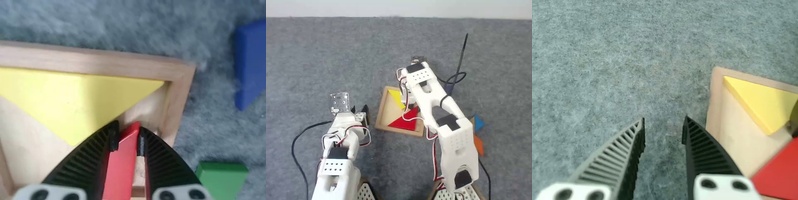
In camera coordinates, the yellow triangle at (74, 100) has a depth of 10 cm.
Straight-line distance, the yellow triangle at (74, 100) to the surface at (75, 164): 3 cm.
Measured from the camera, the surface at (75, 164) is 8 cm away.
The distance from the camera to the surface at (138, 16) is 9 cm.
